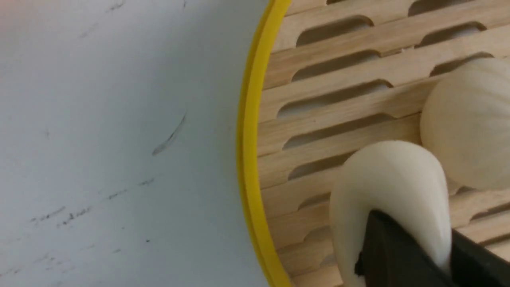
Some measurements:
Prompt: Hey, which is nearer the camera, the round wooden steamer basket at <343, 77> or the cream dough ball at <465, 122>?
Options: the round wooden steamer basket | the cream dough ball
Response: the cream dough ball

